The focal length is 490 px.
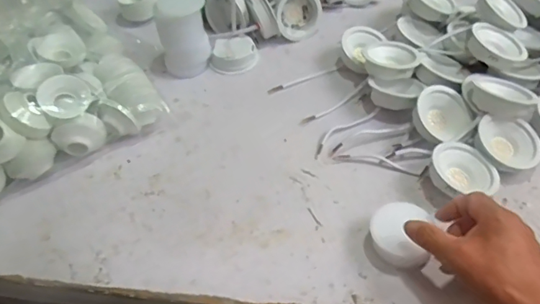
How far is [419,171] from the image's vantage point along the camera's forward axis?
53.6 centimetres

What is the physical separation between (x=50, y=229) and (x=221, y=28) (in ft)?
1.22

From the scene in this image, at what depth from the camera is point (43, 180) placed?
56.9 cm

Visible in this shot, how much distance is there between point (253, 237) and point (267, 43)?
0.32 metres

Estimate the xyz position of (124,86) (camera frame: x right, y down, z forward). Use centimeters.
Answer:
(-17.2, -7.7, 57.6)

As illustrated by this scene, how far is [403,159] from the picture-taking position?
0.55 m

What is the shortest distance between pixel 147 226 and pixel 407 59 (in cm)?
37.4

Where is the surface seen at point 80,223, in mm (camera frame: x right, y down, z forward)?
(-207, 77, 532)

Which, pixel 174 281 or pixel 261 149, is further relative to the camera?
pixel 261 149

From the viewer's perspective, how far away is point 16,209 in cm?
54.9

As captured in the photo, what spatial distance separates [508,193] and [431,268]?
0.433 ft

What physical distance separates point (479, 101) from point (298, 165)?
0.22 metres

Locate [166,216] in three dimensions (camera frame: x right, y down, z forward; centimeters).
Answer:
(-11.2, 7.0, 52.7)

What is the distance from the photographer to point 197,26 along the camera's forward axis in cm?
64.8

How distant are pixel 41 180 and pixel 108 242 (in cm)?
12.9

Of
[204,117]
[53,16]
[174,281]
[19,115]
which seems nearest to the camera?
[174,281]

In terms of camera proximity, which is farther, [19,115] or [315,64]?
[315,64]

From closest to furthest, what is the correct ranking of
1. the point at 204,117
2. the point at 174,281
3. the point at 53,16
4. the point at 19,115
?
the point at 174,281
the point at 19,115
the point at 204,117
the point at 53,16

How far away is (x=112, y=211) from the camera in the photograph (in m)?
0.54

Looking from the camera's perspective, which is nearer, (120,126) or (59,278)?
(59,278)

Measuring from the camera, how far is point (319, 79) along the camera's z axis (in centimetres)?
64.7

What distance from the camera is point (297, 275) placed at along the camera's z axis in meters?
0.47

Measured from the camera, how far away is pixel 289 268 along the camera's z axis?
47.5cm
